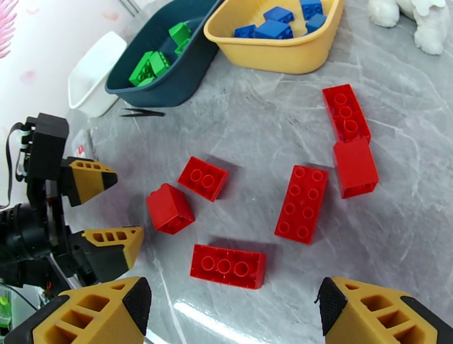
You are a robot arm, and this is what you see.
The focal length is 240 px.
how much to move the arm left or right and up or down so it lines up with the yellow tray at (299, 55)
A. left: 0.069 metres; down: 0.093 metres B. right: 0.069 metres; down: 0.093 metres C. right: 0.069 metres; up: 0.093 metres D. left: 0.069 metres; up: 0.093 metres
C
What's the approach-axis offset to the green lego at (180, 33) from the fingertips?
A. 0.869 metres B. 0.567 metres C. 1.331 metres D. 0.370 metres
D
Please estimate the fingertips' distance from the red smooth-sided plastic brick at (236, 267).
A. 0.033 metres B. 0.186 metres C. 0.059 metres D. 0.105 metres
D
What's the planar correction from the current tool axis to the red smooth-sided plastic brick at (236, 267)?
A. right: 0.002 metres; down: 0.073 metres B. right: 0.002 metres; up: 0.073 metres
A
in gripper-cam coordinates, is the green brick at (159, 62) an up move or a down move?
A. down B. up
B
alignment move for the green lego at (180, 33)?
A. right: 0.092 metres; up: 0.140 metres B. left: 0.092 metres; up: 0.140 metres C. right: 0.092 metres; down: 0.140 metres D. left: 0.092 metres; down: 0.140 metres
B
